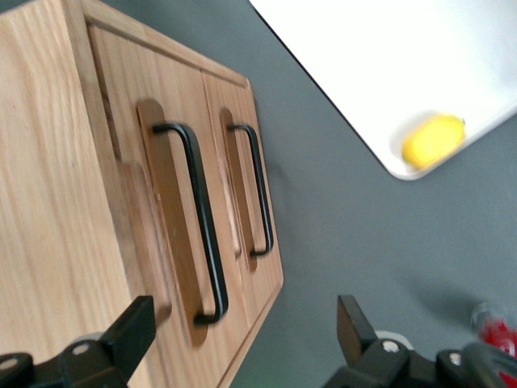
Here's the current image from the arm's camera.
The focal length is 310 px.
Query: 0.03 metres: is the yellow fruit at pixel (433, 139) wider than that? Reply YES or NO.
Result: YES
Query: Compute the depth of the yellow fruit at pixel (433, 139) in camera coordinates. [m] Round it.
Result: 0.39 metres
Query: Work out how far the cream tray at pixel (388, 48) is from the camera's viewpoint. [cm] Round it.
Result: 42 centimetres
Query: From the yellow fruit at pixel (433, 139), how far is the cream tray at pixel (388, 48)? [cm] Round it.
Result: 14 centimetres
